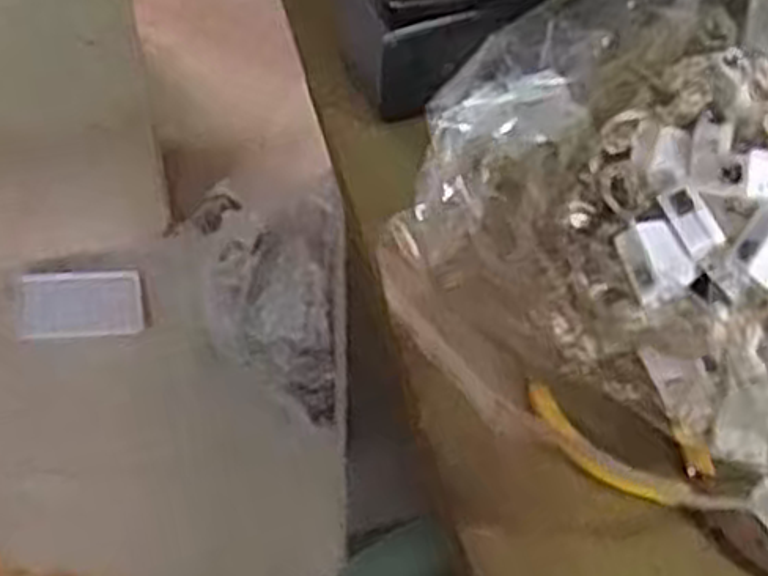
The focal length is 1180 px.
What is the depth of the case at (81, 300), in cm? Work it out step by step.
Edge pixels: (16, 307), (146, 301)
True size ≈ 14.5 cm
Apparent size = √((146 − 16)² + (307 − 301)²) = 130 px
Depth = focal length × true size / apparent size = 1180 × 14.5 / 130 = 131.6 cm
